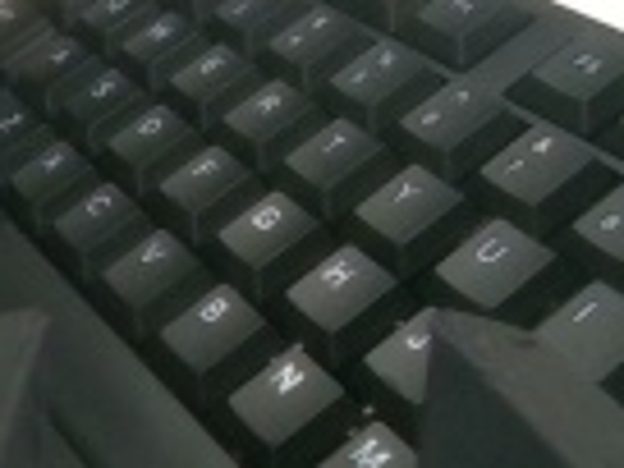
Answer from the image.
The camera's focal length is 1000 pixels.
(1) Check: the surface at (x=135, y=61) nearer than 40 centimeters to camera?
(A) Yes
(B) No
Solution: A
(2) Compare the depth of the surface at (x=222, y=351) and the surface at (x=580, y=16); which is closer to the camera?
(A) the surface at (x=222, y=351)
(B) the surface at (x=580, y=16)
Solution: A
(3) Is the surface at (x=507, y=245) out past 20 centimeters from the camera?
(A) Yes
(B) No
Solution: B
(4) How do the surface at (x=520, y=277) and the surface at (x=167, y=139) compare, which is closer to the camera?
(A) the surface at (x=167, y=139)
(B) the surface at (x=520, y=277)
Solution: B
